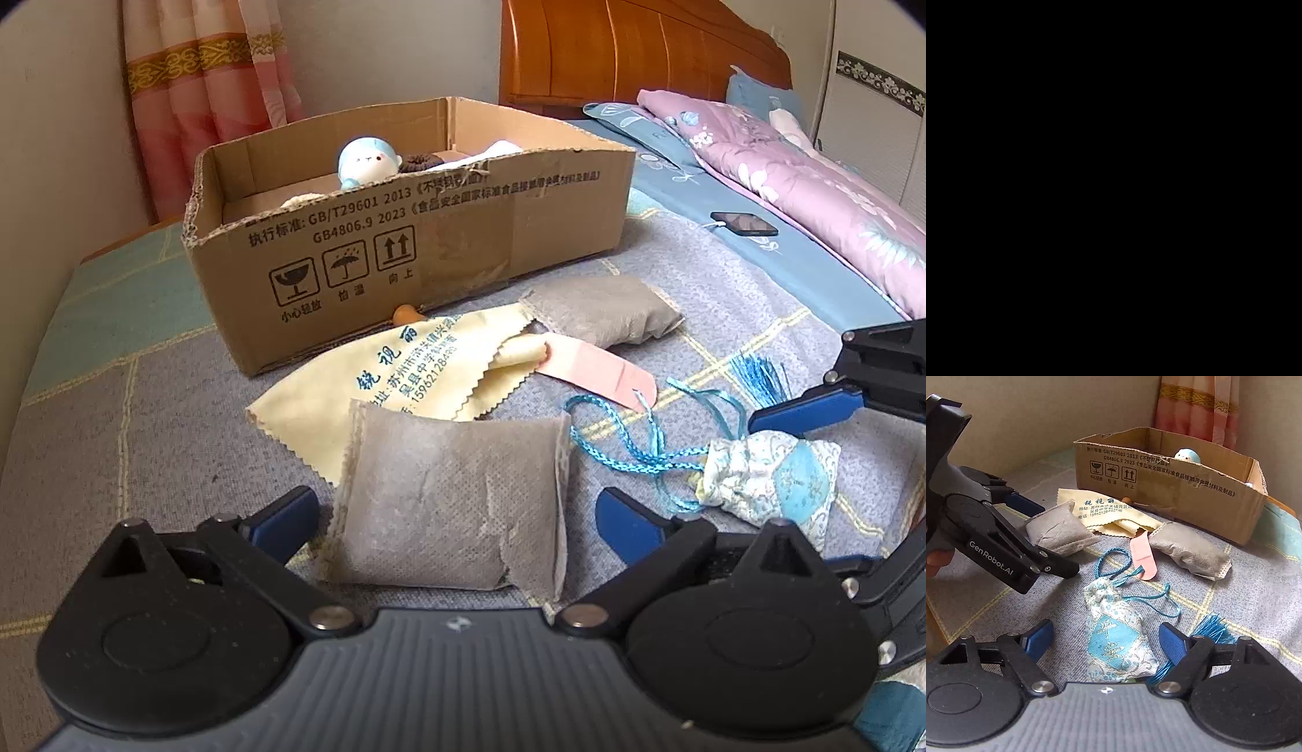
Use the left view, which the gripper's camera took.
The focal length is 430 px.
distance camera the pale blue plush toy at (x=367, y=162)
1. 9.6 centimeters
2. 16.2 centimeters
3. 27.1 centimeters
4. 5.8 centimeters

3

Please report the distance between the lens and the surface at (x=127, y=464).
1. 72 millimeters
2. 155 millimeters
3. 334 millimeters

2

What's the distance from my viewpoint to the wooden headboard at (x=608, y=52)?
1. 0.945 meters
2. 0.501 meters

1

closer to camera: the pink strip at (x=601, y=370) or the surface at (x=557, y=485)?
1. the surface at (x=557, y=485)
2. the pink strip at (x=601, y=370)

1

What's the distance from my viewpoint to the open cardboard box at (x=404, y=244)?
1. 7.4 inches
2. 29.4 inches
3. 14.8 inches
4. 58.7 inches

1

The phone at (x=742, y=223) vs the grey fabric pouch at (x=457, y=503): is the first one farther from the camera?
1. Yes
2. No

1

